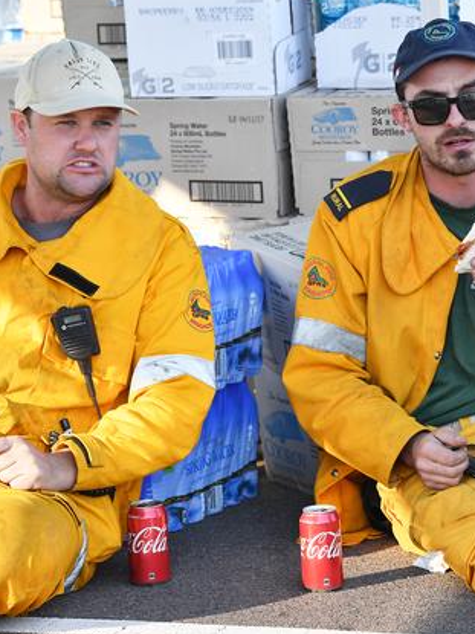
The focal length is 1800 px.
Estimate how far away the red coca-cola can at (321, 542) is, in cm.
494.9
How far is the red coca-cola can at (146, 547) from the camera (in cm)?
511.3
